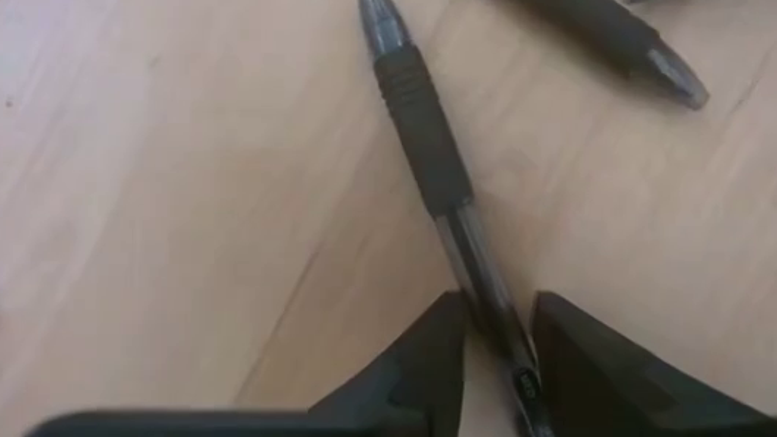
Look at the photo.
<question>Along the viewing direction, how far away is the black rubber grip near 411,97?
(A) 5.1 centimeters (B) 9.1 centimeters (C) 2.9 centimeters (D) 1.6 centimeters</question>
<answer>(B) 9.1 centimeters</answer>
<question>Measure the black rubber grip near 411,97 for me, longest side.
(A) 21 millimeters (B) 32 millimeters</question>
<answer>(B) 32 millimeters</answer>
